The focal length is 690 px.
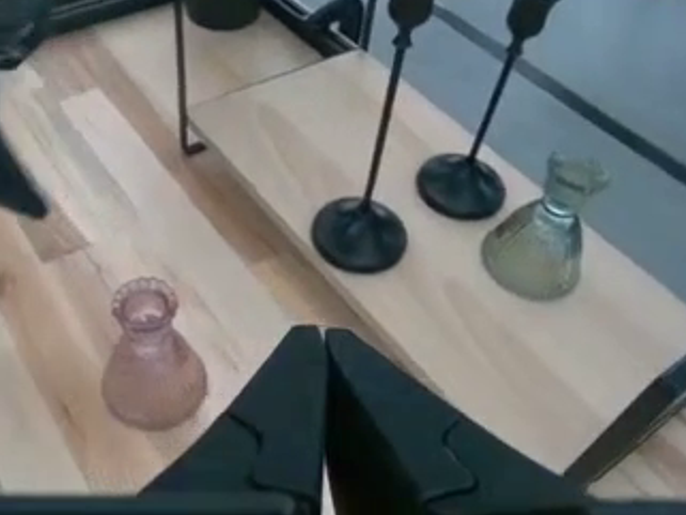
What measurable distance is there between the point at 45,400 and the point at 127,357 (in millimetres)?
70

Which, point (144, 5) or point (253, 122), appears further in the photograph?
point (144, 5)

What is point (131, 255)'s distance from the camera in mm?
530

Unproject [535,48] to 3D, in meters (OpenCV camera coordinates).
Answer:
(0.660, -0.733, 2.486)

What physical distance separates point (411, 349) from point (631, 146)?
192.9 centimetres

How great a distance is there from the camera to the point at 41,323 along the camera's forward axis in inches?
18.77

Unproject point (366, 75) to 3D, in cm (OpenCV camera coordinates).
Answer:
(2.0, -17.1, 65.1)

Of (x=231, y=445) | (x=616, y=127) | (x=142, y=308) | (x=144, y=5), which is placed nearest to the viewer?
(x=231, y=445)

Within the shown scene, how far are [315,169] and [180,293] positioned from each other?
0.14 m

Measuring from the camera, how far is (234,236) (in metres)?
0.56

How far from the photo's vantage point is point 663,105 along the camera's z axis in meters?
2.34

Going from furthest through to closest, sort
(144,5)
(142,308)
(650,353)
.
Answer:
(144,5)
(650,353)
(142,308)

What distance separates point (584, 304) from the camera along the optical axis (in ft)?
1.65

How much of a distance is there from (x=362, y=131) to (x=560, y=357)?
9.69 inches

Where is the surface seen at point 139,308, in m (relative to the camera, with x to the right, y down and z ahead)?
(-0.118, 0.030, 0.390)

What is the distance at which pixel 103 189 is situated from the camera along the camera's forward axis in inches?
22.53

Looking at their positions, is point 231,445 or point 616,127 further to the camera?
point 616,127

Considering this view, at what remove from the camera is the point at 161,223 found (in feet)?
1.82

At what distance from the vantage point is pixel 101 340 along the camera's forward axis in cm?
47.5

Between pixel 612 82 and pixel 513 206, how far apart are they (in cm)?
206.1

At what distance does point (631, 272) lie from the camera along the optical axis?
529 mm

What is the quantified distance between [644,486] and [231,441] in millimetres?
456
